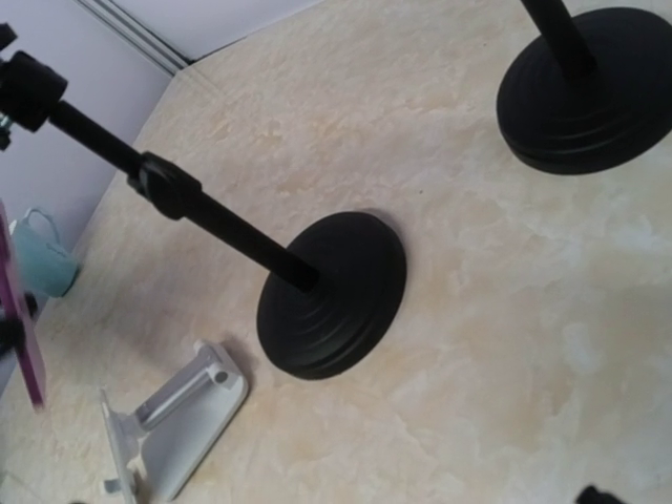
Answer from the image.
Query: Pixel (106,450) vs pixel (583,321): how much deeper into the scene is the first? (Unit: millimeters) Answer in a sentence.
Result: Pixel (106,450) sits 218 mm further back.
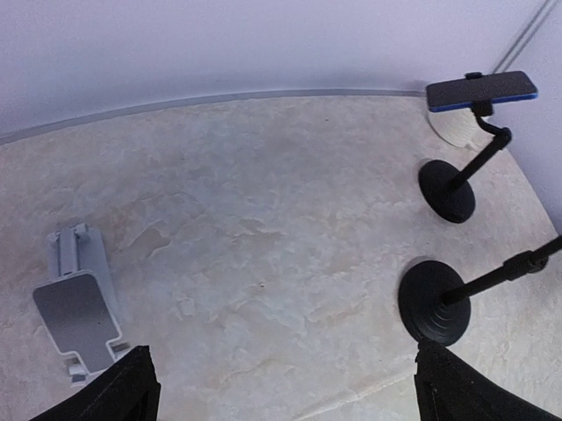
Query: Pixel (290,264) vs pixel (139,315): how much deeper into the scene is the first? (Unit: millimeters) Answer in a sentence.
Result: Pixel (290,264) sits 66 mm further back.
